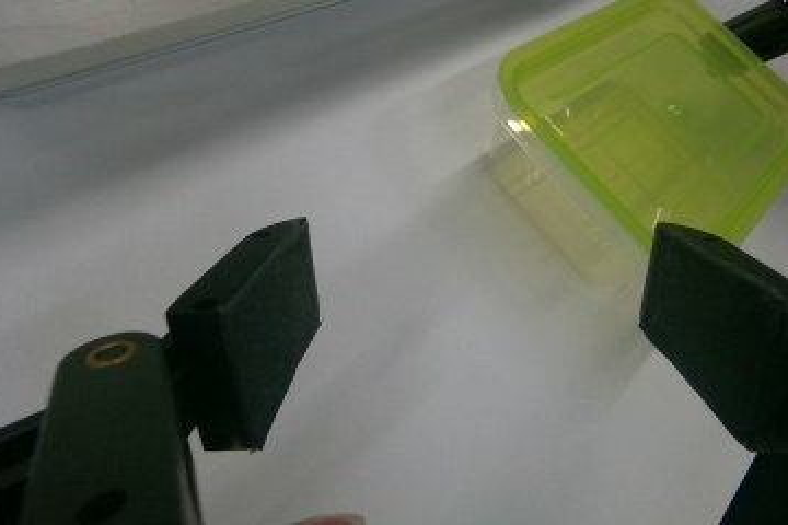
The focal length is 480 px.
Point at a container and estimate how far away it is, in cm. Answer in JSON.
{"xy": [657, 121], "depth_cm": 20.1}
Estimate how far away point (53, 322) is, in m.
0.138
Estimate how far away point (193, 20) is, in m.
0.185
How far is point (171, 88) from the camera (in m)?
0.184
